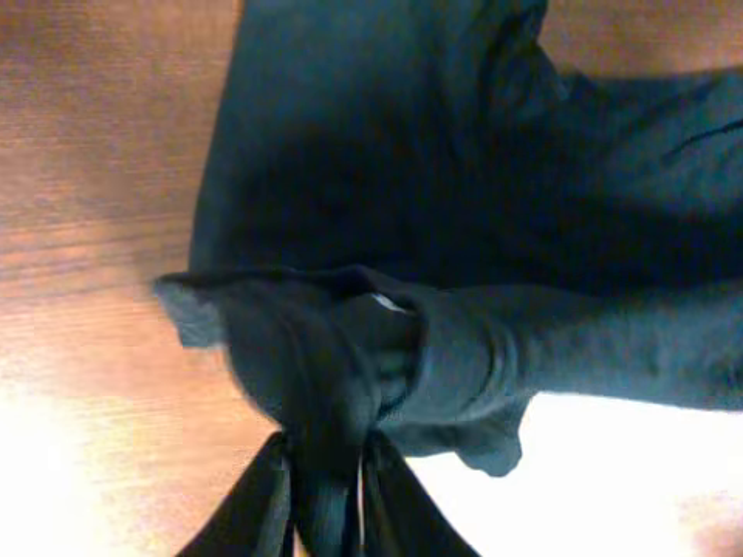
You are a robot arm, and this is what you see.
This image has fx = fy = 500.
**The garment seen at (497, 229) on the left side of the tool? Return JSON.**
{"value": false}

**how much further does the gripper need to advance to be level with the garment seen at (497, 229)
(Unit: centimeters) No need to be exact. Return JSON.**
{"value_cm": 18}

